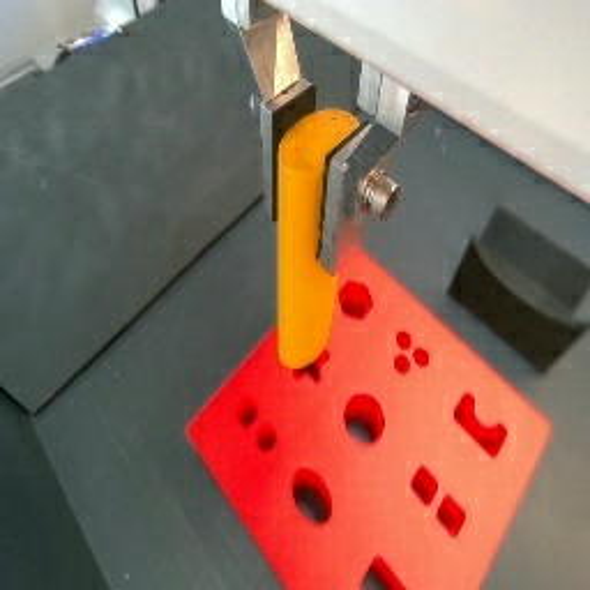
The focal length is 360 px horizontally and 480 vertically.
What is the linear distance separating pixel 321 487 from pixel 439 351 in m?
0.15

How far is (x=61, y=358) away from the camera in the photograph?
0.38 metres

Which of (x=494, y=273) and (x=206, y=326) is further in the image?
(x=206, y=326)

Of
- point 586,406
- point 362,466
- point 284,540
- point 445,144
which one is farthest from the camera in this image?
point 445,144

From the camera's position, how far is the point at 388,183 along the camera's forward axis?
0.368ft

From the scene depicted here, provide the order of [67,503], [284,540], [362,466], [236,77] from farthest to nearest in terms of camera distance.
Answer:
[236,77]
[67,503]
[362,466]
[284,540]

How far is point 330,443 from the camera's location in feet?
1.02

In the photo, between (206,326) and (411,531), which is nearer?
(411,531)

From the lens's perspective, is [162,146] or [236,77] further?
[236,77]

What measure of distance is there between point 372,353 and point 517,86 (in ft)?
0.97

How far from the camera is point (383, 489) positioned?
0.962 ft

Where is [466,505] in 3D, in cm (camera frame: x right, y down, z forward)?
(14.3, 12.5, 28.6)

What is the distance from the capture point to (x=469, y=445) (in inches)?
12.05

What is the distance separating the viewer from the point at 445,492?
0.954 feet

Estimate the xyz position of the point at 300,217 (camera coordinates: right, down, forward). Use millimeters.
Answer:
(5, -22, 130)

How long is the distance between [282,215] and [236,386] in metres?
0.22

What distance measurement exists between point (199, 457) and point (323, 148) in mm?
297

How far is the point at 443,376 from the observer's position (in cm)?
33.3

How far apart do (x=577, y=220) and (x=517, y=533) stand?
0.34 metres

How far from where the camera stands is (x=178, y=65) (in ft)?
1.43

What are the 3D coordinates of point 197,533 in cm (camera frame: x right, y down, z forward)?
(-8.3, 16.2, 32.7)

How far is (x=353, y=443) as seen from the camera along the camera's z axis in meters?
0.31

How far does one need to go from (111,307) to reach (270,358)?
196 mm
